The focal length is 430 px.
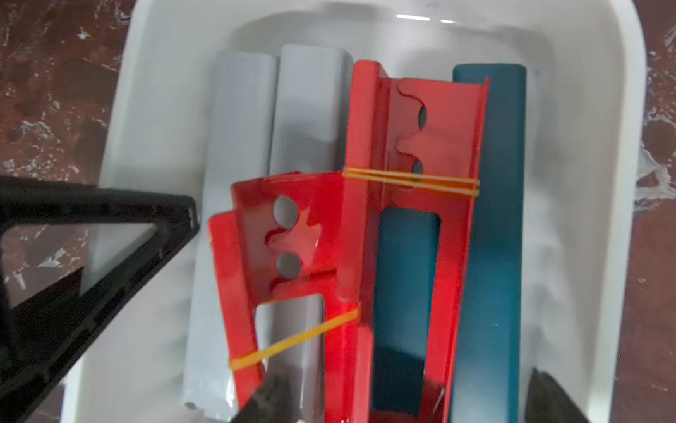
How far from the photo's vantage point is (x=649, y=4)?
0.15 meters

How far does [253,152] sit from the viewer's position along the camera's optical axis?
172mm

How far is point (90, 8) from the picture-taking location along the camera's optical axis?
9.49 inches

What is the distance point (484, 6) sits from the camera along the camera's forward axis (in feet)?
0.54

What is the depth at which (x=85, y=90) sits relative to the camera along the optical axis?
24.4 centimetres

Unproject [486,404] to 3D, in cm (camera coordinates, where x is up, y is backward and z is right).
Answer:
(-6.2, -15.1, 5.3)

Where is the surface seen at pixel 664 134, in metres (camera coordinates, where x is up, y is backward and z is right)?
(0.029, -0.157, 0.137)

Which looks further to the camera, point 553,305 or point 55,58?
point 55,58

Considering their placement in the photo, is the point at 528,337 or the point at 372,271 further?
the point at 528,337

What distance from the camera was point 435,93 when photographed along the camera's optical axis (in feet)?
0.44

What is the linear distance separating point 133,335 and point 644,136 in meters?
0.22

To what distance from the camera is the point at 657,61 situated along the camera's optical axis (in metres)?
0.16

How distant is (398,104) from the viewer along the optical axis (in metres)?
0.14

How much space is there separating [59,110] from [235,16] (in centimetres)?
12.8

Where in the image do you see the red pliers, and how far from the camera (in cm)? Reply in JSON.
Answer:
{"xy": [413, 135], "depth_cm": 13.8}

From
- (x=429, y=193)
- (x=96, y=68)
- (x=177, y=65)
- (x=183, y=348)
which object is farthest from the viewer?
(x=96, y=68)

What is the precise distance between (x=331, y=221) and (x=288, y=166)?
3.0cm

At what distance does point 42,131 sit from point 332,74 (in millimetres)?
179
